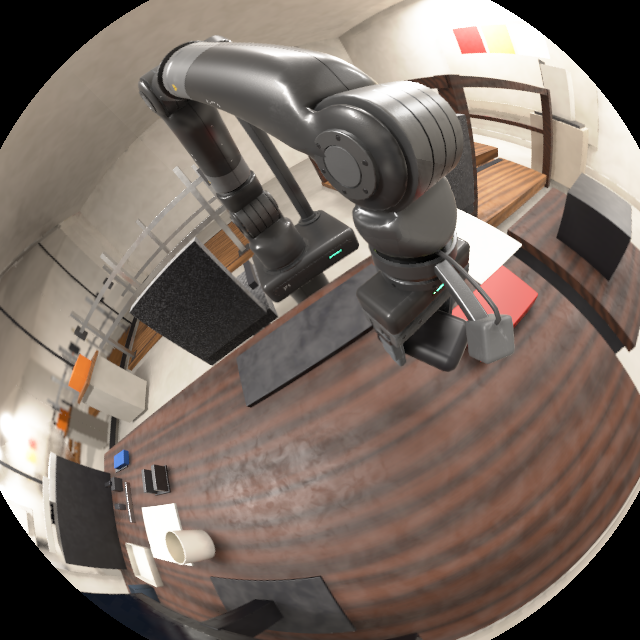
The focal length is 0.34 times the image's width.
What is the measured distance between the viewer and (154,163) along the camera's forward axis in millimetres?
3313

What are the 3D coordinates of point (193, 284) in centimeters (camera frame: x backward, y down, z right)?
(-74.7, -13.8, -49.3)

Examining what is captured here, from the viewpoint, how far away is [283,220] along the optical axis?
1.891 ft

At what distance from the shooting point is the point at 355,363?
44.8cm

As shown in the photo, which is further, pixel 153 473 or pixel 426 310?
pixel 153 473

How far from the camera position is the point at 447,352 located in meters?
0.213

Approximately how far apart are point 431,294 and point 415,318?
0.081ft

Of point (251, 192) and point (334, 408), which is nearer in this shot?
point (334, 408)

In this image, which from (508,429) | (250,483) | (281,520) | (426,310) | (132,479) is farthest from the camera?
(132,479)

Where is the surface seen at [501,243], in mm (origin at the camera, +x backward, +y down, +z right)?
(-421, -206, 489)

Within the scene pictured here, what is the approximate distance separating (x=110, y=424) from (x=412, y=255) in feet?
13.740

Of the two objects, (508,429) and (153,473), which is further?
(153,473)

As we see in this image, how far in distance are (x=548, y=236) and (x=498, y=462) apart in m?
0.793

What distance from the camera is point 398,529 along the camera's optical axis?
0.757 ft

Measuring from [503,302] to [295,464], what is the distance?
0.528m

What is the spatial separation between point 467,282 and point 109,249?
7.241 m

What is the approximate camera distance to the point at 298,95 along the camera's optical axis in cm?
6.8

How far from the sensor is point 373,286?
173 millimetres

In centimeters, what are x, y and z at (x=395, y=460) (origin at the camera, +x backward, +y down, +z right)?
(-31.0, 24.4, 13.1)

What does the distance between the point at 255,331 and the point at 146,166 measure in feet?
19.678

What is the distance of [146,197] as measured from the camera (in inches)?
148.45

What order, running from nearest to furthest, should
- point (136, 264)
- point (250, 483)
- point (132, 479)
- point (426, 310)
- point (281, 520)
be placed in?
point (426, 310), point (281, 520), point (250, 483), point (132, 479), point (136, 264)

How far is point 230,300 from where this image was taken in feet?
2.847
